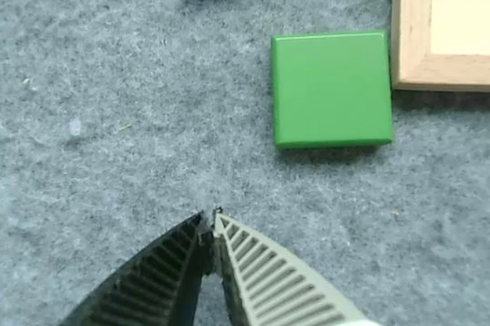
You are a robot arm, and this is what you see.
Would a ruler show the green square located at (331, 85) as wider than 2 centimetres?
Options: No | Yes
Yes

